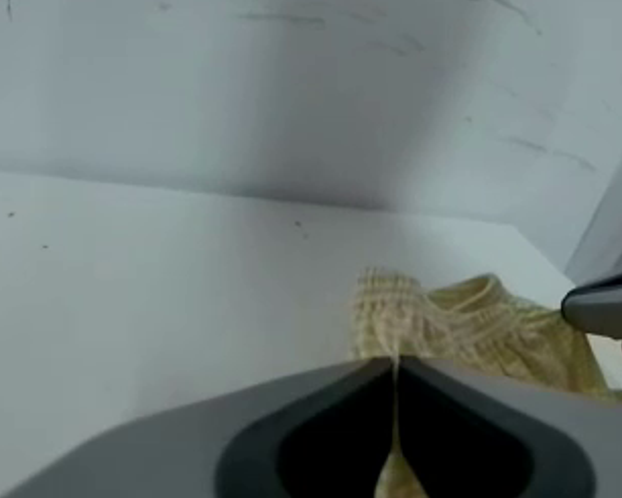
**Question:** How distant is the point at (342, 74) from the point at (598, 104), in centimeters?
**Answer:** 43 cm

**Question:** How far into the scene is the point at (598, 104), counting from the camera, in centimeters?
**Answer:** 32 cm

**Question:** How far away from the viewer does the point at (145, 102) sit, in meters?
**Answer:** 0.27 m

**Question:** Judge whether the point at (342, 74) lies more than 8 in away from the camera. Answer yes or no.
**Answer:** yes

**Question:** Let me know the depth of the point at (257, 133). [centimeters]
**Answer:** 30 cm

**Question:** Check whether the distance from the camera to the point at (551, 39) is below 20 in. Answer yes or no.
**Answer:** yes

